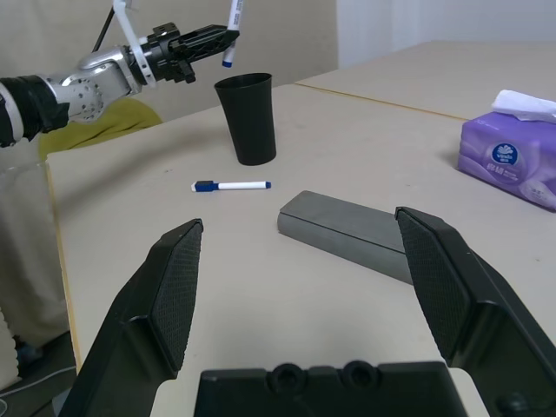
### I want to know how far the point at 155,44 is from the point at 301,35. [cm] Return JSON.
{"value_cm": 115.1}

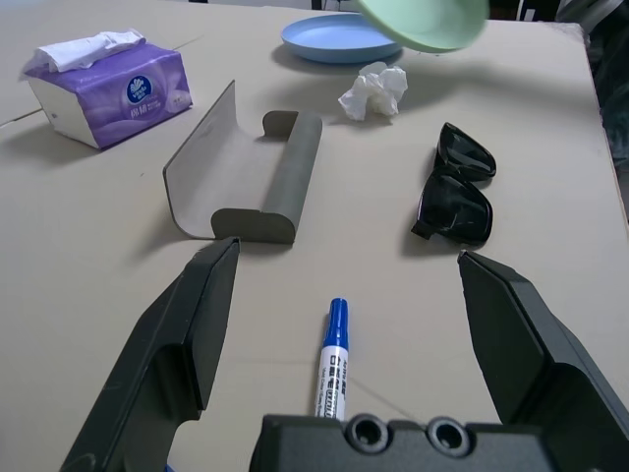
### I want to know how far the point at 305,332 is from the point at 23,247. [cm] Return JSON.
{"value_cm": 22.2}

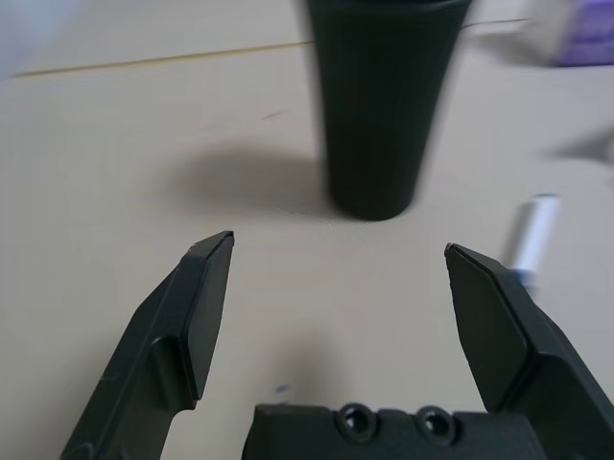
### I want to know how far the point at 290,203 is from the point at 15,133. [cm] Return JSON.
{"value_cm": 33.0}

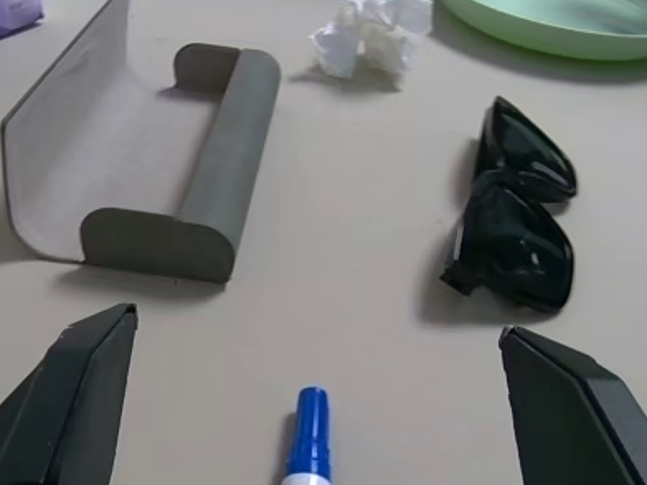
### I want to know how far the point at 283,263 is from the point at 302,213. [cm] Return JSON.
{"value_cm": 3.5}

